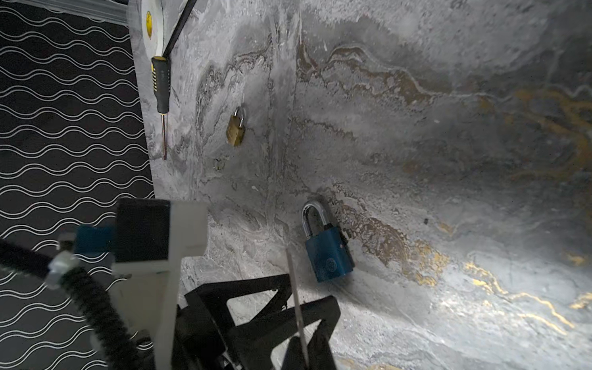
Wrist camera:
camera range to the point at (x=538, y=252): 114 mm.
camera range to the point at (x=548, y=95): 108 mm.
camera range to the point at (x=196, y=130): 426 mm.
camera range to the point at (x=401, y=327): 173 mm.
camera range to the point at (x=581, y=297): 104 mm.
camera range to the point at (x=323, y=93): 210 mm.
